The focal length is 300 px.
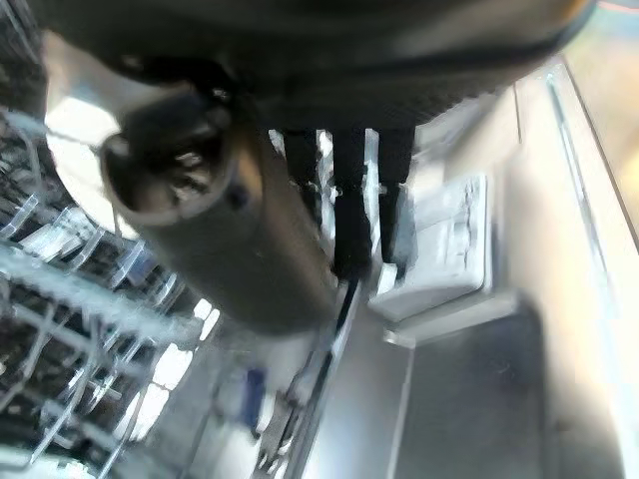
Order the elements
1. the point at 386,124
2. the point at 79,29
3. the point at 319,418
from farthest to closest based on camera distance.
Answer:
the point at 319,418
the point at 386,124
the point at 79,29

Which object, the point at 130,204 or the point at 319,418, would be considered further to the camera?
the point at 319,418

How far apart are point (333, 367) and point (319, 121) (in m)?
0.140

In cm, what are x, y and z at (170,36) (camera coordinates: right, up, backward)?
(-1.9, 2.8, -4.0)

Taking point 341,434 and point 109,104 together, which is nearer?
point 109,104

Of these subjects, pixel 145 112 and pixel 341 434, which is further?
pixel 341 434

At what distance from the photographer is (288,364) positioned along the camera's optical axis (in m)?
0.194

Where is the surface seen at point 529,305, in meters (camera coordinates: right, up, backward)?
(0.132, -0.036, -0.191)

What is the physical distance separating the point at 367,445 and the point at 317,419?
0.138ft

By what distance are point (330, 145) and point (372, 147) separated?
1.5cm

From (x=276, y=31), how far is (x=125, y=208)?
0.121ft

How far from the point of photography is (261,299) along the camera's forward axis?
0.246 ft

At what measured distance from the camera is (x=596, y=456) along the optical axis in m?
0.129

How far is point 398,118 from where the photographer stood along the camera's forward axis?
6.3 centimetres

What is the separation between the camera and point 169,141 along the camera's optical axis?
0.165 ft

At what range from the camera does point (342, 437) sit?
179 millimetres

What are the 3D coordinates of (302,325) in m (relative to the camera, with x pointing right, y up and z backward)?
(-0.005, -0.022, -0.088)

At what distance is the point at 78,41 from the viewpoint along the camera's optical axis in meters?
0.041

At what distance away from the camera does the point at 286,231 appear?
2.58 inches

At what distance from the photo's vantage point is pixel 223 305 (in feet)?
0.242

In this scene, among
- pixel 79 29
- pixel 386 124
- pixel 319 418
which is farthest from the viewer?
pixel 319 418

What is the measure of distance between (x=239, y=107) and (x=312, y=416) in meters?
0.172

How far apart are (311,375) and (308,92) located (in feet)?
0.507
